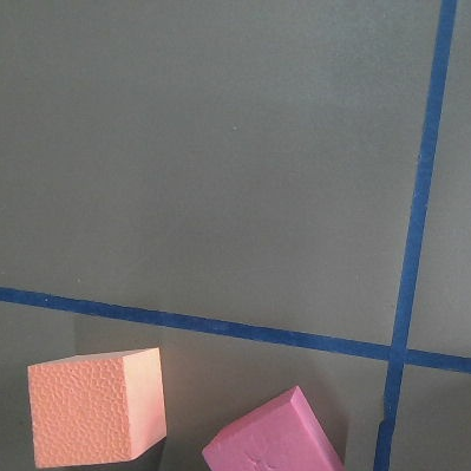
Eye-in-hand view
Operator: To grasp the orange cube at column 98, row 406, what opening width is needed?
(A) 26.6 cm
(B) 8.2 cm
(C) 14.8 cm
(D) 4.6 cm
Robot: B
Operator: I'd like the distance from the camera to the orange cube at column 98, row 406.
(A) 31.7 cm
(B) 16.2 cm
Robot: A
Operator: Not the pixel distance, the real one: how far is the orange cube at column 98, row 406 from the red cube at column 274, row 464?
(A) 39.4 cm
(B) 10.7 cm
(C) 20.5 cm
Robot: B
